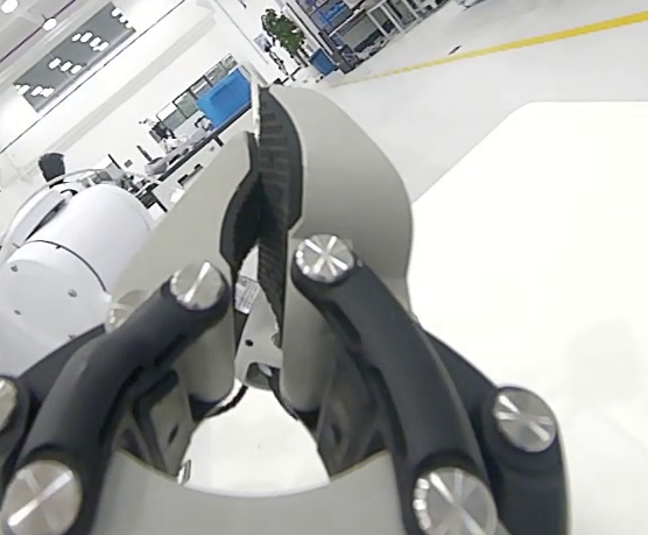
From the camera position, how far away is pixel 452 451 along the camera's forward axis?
0.237ft

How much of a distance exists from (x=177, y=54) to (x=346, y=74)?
2.011m

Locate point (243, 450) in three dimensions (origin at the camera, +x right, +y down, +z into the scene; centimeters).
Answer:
(-8.3, 18.8, 63.3)

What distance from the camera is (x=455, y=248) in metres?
0.637

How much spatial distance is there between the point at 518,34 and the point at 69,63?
4.853 m

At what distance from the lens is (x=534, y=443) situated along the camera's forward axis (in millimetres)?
81

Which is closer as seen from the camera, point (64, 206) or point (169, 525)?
point (169, 525)

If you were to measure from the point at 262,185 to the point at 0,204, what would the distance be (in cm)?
674.7

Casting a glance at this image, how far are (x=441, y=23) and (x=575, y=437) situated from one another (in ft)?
18.974

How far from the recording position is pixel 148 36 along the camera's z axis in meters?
5.953

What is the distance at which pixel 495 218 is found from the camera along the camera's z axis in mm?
626

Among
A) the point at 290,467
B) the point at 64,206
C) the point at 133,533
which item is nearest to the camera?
the point at 133,533

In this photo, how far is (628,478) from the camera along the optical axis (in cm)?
33.8

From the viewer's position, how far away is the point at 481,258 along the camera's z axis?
1.939 ft

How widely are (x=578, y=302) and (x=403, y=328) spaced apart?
0.412 meters

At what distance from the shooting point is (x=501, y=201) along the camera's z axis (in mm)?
644

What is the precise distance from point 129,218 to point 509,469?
369 millimetres

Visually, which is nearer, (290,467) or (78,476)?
(78,476)

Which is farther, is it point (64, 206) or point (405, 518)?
point (64, 206)

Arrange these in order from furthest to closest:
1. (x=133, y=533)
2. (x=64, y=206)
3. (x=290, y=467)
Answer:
1. (x=290, y=467)
2. (x=64, y=206)
3. (x=133, y=533)

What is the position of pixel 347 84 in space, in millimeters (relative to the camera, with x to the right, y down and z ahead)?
(339, -1997, 6030)

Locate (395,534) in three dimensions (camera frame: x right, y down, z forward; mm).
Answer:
(7, 27, 66)

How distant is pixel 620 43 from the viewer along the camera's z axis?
248.0 cm
